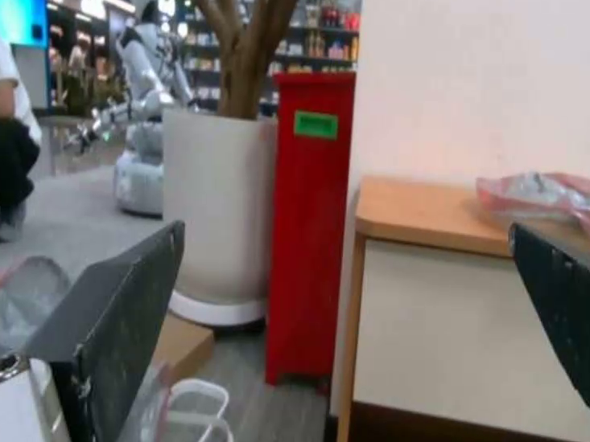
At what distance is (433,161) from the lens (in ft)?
2.321

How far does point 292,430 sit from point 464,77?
2.073 ft

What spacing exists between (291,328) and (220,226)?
0.904 feet

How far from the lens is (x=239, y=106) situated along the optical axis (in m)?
1.098

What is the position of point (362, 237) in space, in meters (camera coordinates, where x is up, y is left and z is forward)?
(-0.013, -0.072, 0.419)

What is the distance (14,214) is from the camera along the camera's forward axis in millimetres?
1698

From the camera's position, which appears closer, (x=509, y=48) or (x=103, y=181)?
(x=509, y=48)

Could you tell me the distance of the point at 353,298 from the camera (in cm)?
43.1

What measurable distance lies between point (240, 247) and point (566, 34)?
0.785 m

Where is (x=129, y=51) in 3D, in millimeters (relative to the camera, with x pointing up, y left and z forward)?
(673, 869, 2107)

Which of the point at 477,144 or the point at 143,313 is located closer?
the point at 143,313

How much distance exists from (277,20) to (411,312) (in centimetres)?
80.0

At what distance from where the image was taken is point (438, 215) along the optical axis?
17.85 inches

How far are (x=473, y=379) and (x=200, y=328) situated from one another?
0.803 meters

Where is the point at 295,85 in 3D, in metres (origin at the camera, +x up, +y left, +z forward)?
(0.223, 0.000, 0.869)

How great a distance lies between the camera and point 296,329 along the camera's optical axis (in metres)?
0.949

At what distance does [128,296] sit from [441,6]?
0.708 meters

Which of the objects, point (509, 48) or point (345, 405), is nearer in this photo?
point (345, 405)

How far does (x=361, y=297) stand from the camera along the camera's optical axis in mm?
429

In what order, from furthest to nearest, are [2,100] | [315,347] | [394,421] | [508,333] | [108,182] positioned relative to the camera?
[108,182], [2,100], [315,347], [394,421], [508,333]

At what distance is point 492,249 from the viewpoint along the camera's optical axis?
1.256 ft

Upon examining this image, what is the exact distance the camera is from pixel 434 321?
16.35 inches

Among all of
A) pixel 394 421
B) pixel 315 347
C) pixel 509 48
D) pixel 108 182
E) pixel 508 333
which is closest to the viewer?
pixel 508 333
